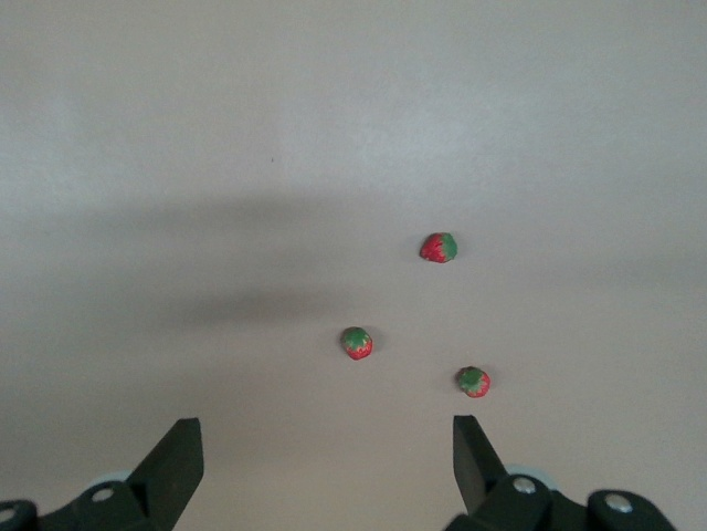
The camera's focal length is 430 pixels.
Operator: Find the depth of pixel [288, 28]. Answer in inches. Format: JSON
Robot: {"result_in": 15.9}
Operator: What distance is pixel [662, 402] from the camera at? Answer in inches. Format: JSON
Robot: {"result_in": 19.9}
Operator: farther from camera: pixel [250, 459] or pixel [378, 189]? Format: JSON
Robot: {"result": "pixel [250, 459]"}
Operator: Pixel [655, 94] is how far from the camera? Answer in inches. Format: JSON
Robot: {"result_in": 16.7}
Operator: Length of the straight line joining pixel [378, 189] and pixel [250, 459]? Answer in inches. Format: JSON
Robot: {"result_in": 13.8}
